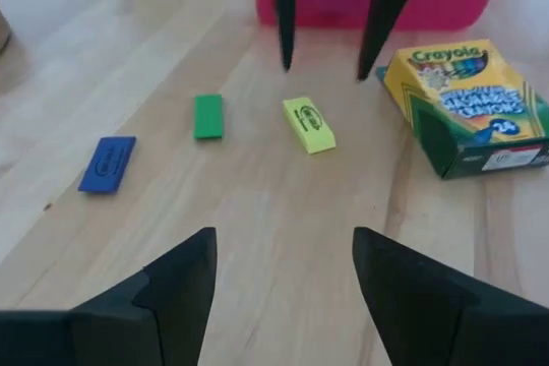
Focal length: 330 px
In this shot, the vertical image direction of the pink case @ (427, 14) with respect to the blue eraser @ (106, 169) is up.
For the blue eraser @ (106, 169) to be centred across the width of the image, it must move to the right.
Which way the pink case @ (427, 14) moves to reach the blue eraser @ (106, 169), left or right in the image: left.
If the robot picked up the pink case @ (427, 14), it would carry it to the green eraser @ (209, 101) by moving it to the left in the frame.
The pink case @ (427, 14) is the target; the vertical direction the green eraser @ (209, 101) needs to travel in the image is up.
